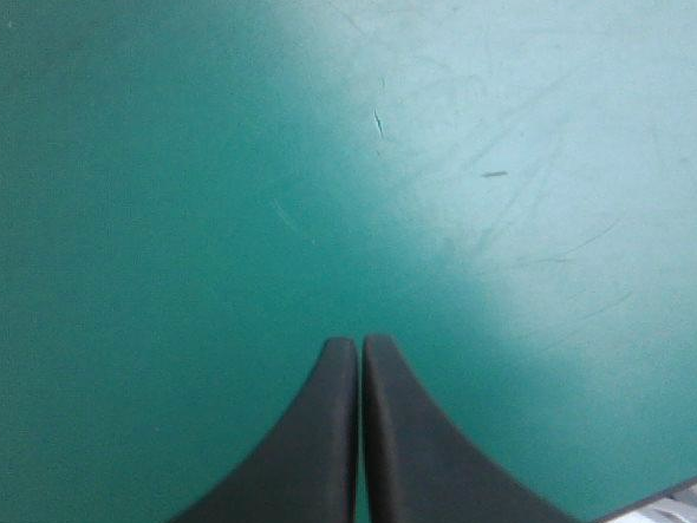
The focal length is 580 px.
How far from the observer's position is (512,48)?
0.215 metres

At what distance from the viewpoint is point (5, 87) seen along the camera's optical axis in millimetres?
250

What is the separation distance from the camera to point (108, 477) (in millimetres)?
243

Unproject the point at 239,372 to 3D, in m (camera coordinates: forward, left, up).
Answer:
(0.234, 0.043, -0.044)

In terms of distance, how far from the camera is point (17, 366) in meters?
0.249

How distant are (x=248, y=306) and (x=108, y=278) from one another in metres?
0.061

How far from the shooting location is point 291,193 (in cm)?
23.0

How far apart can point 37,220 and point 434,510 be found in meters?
0.235

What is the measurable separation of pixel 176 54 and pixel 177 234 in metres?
0.074

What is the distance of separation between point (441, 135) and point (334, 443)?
0.533 ft

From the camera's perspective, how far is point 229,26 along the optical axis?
23.4cm

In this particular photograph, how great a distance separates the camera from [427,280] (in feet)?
0.727

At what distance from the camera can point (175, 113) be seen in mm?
238

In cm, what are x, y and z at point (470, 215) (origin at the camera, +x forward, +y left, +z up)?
(21.9, -4.6, 1.7)

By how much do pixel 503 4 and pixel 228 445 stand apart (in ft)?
0.656

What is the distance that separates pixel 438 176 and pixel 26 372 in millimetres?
187

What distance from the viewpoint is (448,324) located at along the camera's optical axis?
0.723ft

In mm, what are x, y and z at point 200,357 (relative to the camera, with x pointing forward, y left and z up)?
(237, 59, -38)
